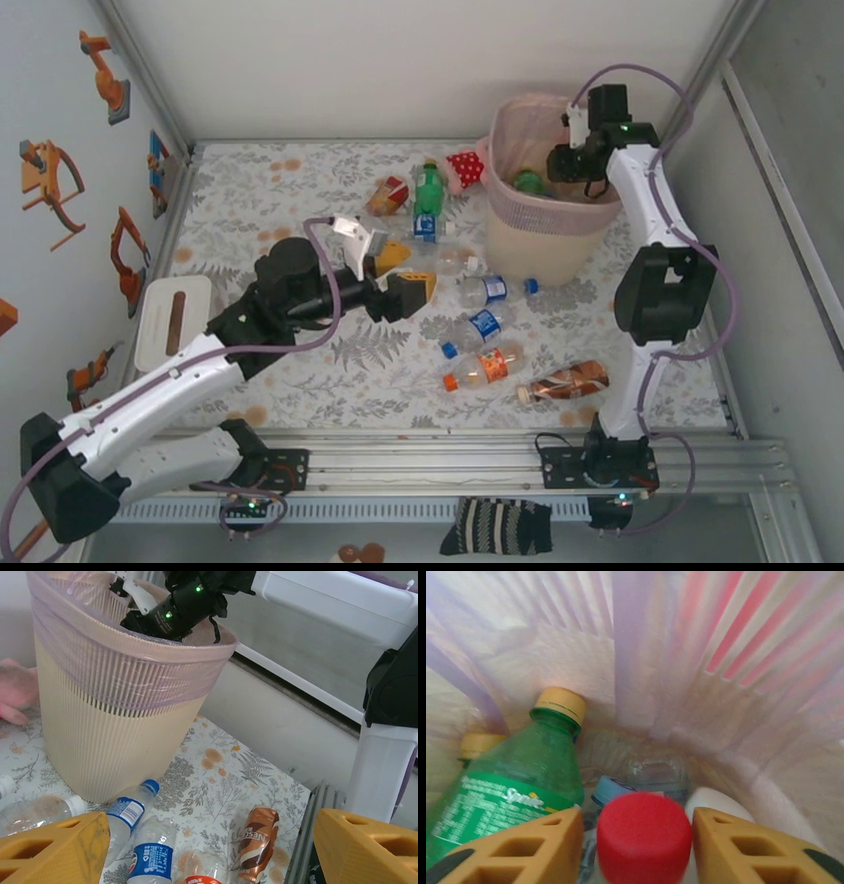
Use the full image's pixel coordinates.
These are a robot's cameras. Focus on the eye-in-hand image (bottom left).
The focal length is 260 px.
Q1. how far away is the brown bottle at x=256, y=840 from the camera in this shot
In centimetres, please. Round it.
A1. Around 42 centimetres.

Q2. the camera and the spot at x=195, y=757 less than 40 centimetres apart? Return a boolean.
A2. false

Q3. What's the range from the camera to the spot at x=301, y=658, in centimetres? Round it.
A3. It's roughly 69 centimetres from the lens.

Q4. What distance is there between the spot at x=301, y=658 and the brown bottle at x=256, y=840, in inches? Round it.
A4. ~19 inches

